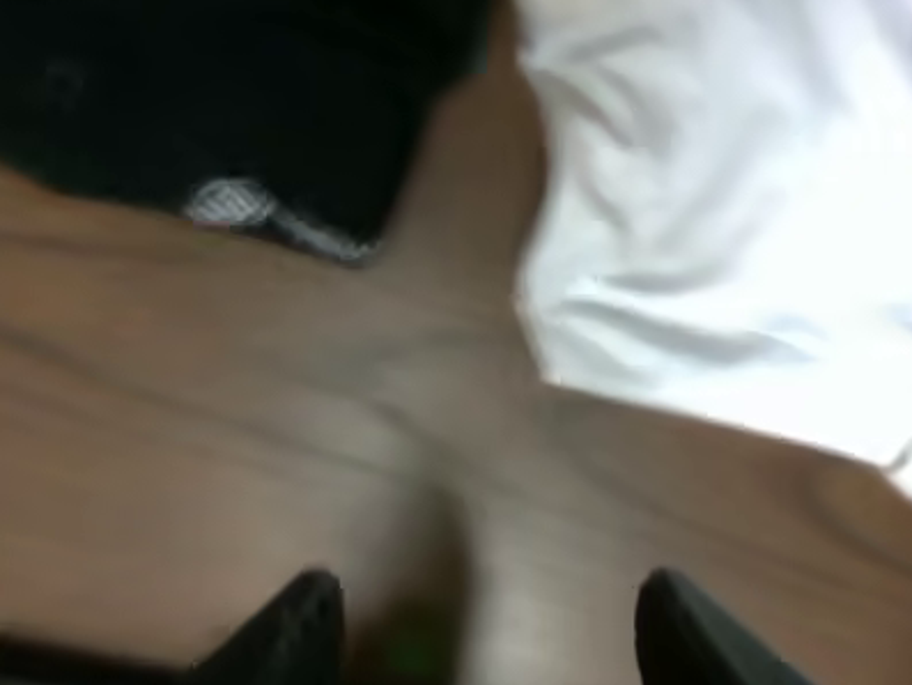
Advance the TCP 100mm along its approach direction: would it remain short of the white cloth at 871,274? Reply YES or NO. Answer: YES
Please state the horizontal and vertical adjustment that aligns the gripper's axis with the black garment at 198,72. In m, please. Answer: Left: 0.097m, then up: 0.044m
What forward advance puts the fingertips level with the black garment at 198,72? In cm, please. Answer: Around 18.8cm
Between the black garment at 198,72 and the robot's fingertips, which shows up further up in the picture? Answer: The black garment at 198,72
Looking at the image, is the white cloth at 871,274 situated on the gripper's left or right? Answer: Right
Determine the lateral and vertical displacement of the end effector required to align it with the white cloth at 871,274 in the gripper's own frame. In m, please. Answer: Right: 0.160m, then down: 0.040m
